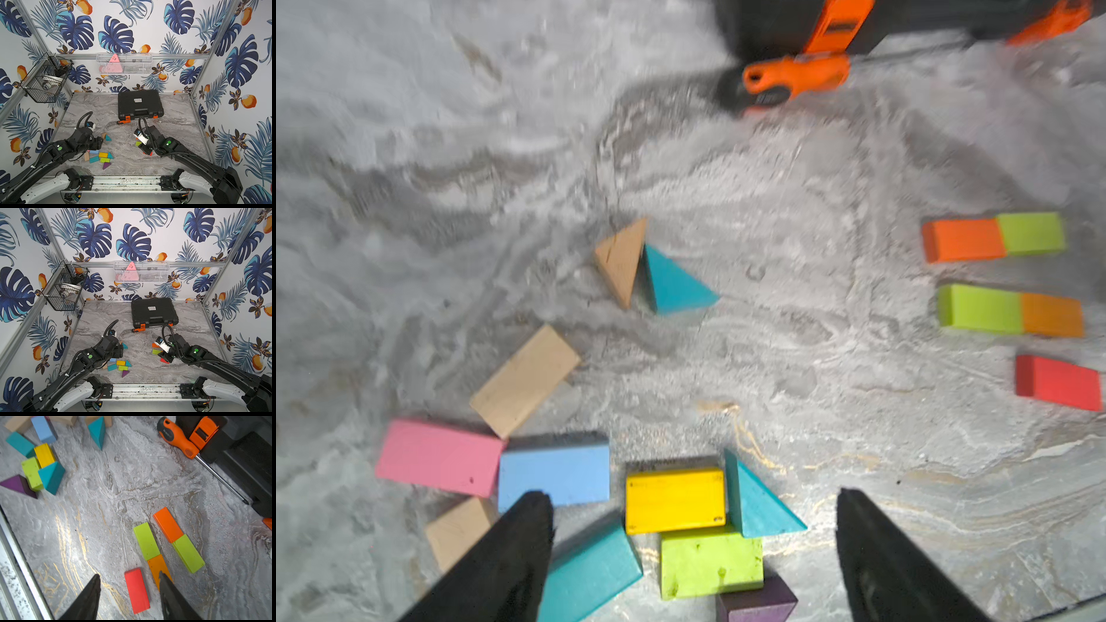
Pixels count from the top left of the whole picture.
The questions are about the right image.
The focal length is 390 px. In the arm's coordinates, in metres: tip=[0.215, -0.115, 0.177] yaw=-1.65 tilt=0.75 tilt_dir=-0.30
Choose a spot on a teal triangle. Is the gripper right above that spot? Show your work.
Teal triangle: at (756, 504)
Where the gripper would land: (647, 443)
Gap right in the picture ≈ 0.062 m
Gap up in the picture ≈ -0.030 m
Picture right, in the arm's axes = (cos(yaw), sin(yaw)) = (cos(-1.65), sin(-1.65)) = (-0.079, -0.997)
Picture up, in the arm's axes = (-sin(yaw), cos(yaw)) = (0.997, -0.079)
Move = gap right × picture right + gap up × picture up = 0.062 × (-0.079, -0.997) + (-0.030) × (0.997, -0.079) = (-0.035, -0.059) m
New position = tip + move = (0.215, -0.115) + (-0.035, -0.059) = (0.180, -0.174) m
Length of the move = √((-0.035)² + (-0.059)²) = 0.069 m
Lined up (within 0.02 m)? 0.069 ≥ 0.02, so no
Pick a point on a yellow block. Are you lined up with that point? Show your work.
Yellow block: at (673, 501)
Where the gripper would land: (647, 443)
Gap right in the picture ≈ 0.015 m
Gap up in the picture ≈ -0.030 m
Picture right, in the arm's axes = (cos(yaw), sin(yaw)) = (cos(-1.65), sin(-1.65)) = (-0.079, -0.997)
Picture up, in the arm's axes = (-sin(yaw), cos(yaw)) = (0.997, -0.079)
Move = gap right × picture right + gap up × picture up = 0.015 × (-0.079, -0.997) + (-0.030) × (0.997, -0.079) = (-0.031, -0.013) m
New position = tip + move = (0.215, -0.115) + (-0.031, -0.013) = (0.184, -0.128) m
Length of the move = √((-0.031)² + (-0.013)²) = 0.034 m
Lined up (within 0.02 m)? 0.034 ≥ 0.02, so no
